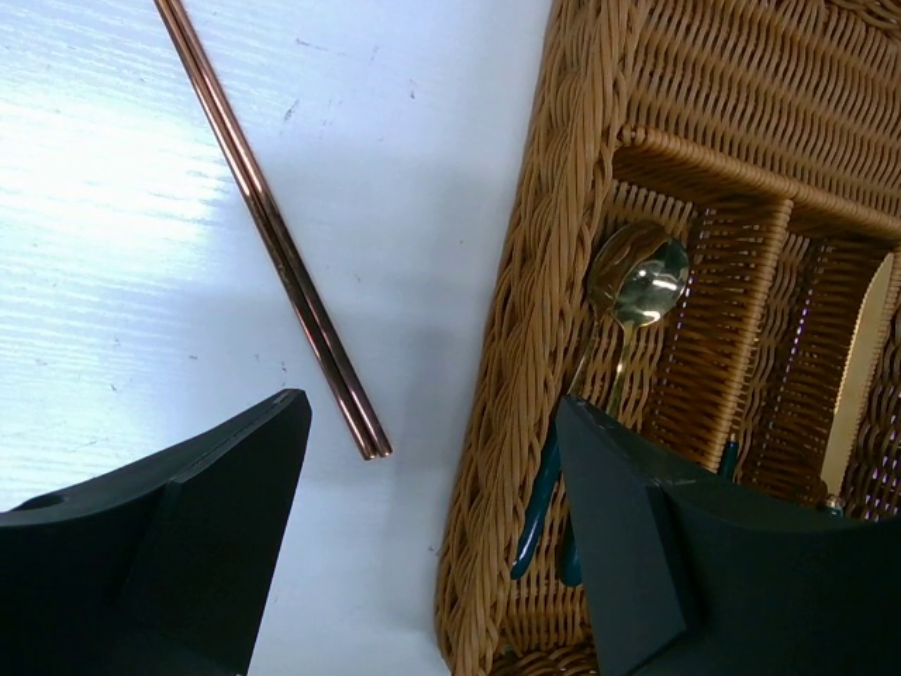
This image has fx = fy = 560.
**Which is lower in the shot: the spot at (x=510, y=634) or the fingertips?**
The spot at (x=510, y=634).

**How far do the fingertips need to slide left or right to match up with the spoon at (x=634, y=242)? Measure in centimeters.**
8.6 centimeters right.

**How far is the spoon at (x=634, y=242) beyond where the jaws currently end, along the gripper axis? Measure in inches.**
Roughly 4.2 inches.

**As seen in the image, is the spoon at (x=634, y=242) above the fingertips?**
Yes.

